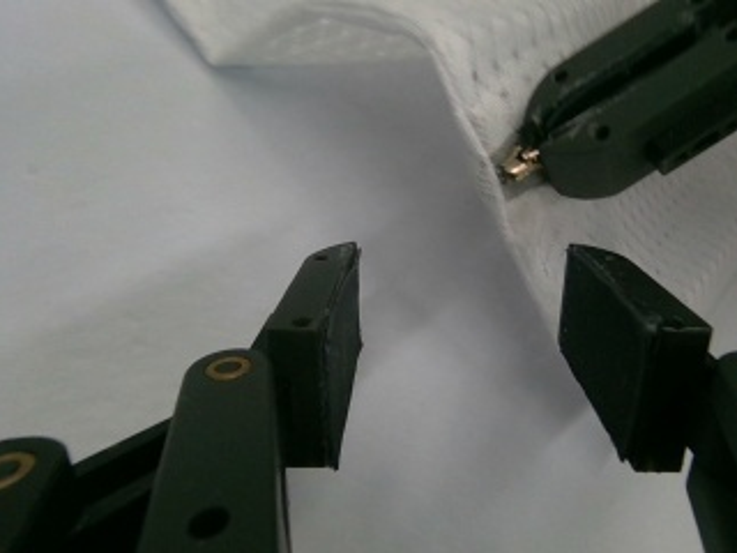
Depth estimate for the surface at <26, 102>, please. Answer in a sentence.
I'd estimate 5.1 in.
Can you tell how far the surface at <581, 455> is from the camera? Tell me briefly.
Roughly 5.3 in from the viewpoint.
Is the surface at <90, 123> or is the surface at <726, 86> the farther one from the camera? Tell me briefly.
The surface at <90, 123>, by depth.
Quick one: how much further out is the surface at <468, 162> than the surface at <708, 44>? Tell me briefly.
By about 3.0 in.
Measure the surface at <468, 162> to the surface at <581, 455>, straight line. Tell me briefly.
Roughly 3.7 in.
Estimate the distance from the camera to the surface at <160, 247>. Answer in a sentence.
I'd say 4.9 in.
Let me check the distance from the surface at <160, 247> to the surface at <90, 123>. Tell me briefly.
Close to 1.5 in.
